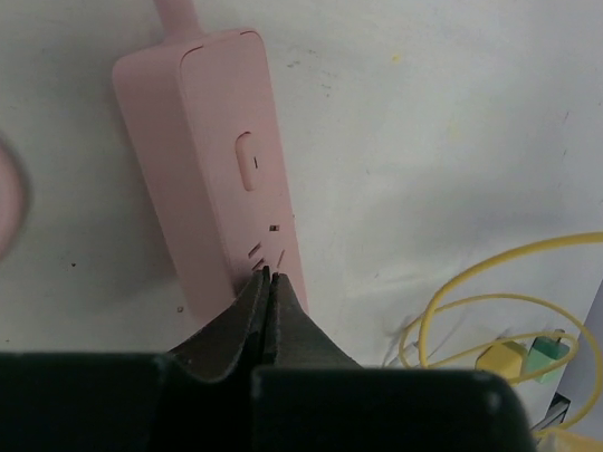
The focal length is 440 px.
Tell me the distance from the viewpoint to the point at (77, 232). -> Depth: 142 millimeters.
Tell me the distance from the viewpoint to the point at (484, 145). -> Depth: 283 millimeters.
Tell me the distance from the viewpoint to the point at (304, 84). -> Depth: 180 millimeters.
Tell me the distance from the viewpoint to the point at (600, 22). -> Depth: 329 millimeters.
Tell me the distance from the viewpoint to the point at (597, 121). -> Depth: 390 millimeters.
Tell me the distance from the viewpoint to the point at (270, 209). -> Depth: 149 millimeters.
